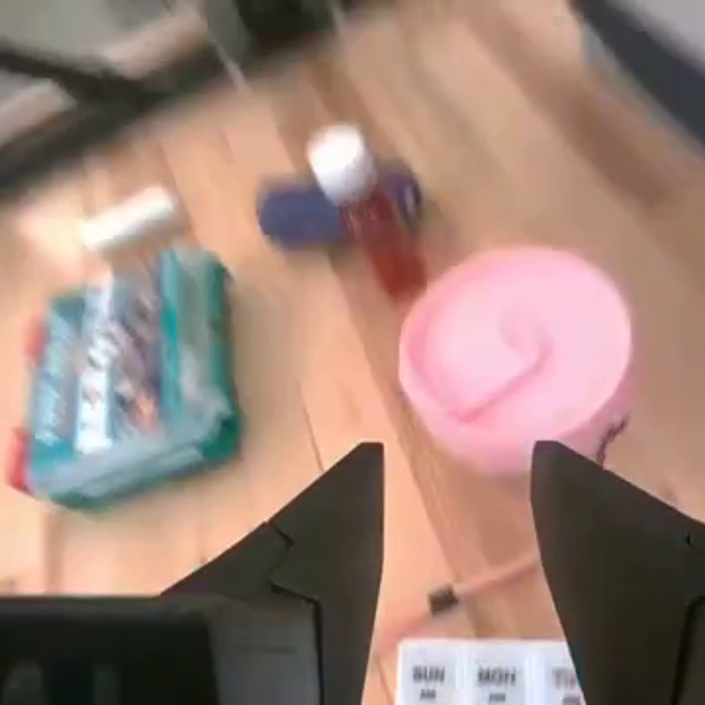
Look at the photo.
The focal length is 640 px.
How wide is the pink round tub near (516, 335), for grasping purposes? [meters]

Best guess: 0.085m.

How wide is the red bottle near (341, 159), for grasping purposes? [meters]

Best guess: 0.027m.

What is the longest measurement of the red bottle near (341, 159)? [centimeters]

My estimate is 10.5cm.

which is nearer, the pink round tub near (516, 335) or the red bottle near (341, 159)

Closer: the pink round tub

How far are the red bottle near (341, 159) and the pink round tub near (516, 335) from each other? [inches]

About 5.1in.

